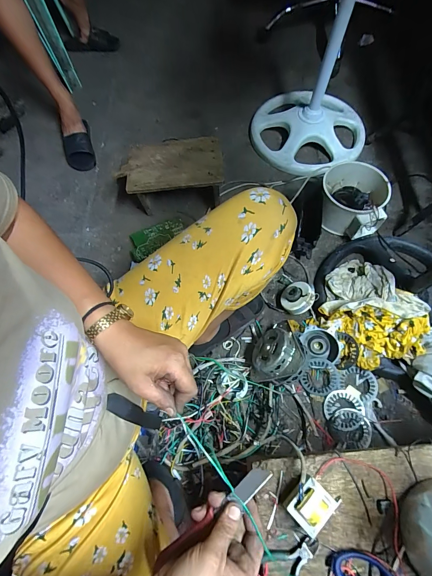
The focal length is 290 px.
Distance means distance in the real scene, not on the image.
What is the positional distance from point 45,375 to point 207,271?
255 millimetres

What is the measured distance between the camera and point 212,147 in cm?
86.5

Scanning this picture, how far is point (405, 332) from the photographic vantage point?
70.5 centimetres

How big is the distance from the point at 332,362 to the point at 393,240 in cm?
44.1

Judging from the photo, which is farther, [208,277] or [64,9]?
[64,9]

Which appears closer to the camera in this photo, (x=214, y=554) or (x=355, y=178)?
(x=214, y=554)

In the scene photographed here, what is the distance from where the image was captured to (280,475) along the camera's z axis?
1.328 feet

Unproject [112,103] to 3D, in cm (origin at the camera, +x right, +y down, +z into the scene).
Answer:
(-43.5, -77.4, 121.6)

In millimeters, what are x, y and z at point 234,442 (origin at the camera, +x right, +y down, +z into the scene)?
(45, 370, 696)

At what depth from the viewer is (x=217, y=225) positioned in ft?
1.436

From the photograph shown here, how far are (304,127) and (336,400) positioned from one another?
0.932m

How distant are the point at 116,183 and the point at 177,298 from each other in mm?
752

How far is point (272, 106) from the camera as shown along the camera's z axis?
3.832 feet

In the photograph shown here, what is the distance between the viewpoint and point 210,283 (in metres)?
0.448

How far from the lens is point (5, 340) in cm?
21.6

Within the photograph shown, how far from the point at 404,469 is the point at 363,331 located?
384mm

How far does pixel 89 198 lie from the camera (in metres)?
1.004

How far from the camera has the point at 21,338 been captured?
230 millimetres

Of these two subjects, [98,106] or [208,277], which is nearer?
[208,277]

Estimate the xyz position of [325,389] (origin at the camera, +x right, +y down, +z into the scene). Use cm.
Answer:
(28.2, 26.1, 74.6)

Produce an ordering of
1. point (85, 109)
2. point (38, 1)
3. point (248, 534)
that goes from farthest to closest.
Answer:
point (85, 109) → point (38, 1) → point (248, 534)

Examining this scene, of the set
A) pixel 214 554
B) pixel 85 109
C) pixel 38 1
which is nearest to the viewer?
pixel 214 554

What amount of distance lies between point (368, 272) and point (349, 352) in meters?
0.235
